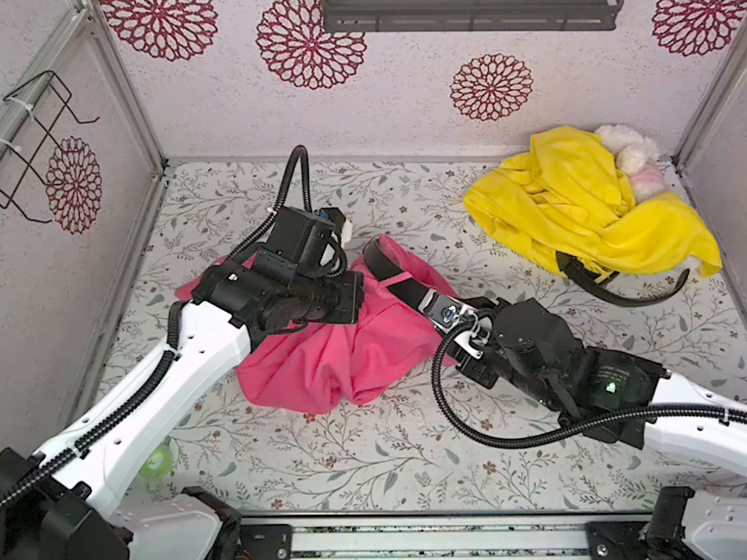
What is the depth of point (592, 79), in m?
1.129
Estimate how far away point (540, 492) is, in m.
0.808
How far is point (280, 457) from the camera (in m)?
0.841
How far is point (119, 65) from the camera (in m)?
1.061
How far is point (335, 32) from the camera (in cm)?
104.2
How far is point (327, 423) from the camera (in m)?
0.873
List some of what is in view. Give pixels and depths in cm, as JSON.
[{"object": "white pink plush toy", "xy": [636, 154], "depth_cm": 102.5}]
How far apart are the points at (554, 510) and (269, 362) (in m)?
0.468
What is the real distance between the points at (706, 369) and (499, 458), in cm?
39.0
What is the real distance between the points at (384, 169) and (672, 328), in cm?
63.8
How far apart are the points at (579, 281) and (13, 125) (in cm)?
93.4
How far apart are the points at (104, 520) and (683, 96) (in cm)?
121.0
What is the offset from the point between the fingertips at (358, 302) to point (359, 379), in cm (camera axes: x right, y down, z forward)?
-0.1, 12.1, 3.4
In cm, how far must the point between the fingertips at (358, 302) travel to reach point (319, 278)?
14.0
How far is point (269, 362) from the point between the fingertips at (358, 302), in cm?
18.3
